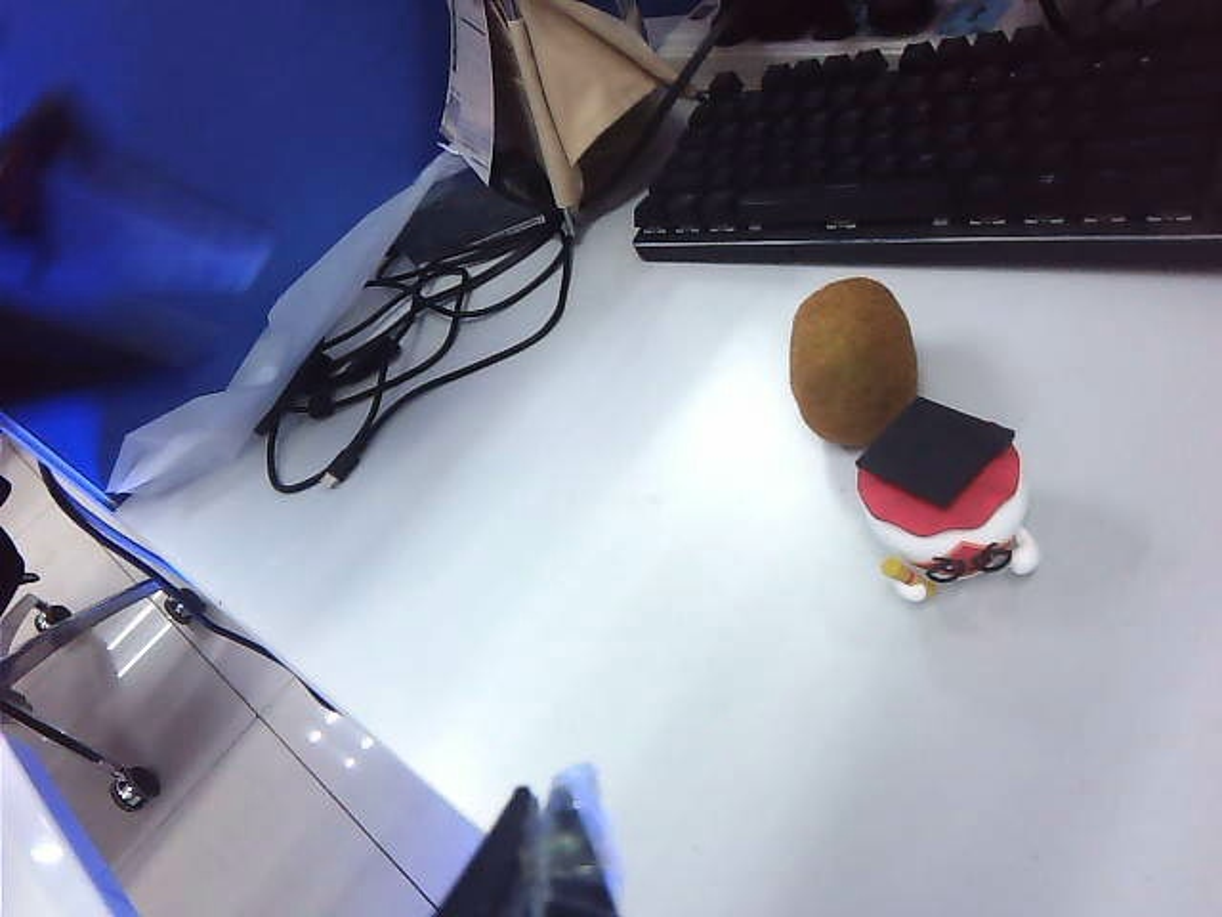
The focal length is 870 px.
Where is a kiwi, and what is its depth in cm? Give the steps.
Pixel: (850, 344)
Edge pixels: (854, 277), (854, 446)
Size in pixels = 446 - 277 = 169 px
Actual size ≈ 7.0 cm
Distance from the camera = focal length * actual size / size in pixels = 870 * 7.0 / 169 = 36.0 cm
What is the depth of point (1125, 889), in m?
0.24
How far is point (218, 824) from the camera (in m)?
1.38
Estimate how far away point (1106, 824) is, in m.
0.25
